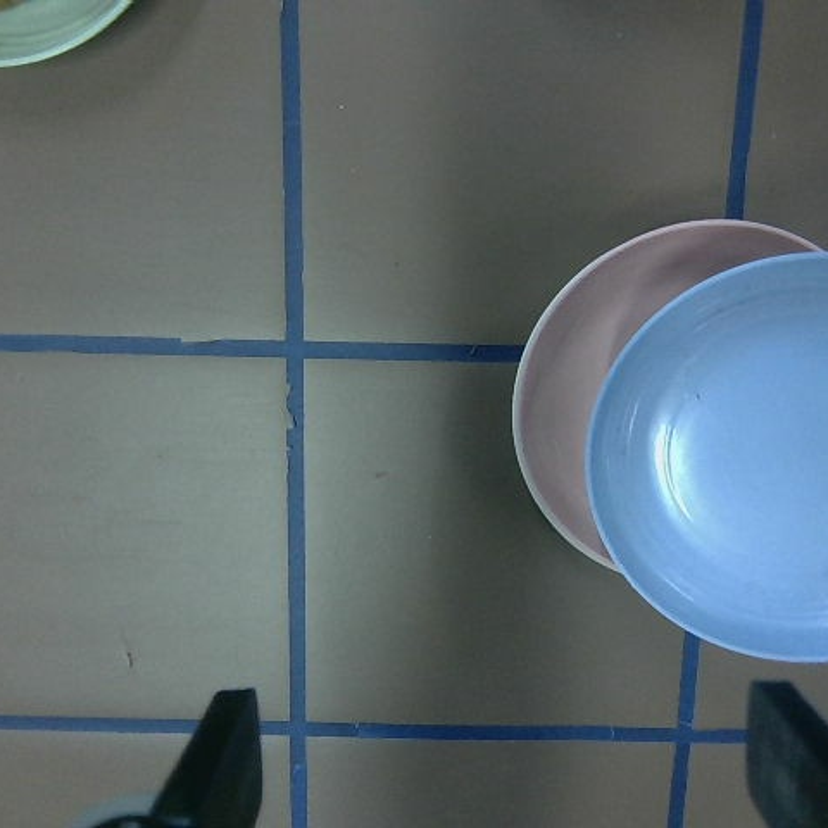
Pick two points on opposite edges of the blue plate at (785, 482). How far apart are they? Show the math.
Physical size ≈ 19.8 cm
Edge pixels: (784, 256), (784, 659)
Apparent size = 659 − 256 = 403 px
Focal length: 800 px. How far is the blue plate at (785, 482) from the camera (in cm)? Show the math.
Depth = focal length × physical size ÷ apparent size = 800 × 19.8 ÷ 403 = 39.3 cm
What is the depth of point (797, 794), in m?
0.126
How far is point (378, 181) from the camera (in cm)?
43.5
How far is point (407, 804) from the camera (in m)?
0.510
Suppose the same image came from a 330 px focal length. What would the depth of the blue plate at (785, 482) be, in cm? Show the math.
Depth = focal length × physical size ÷ apparent size = 330 × 19.8 ÷ 403 = 16.2 cm
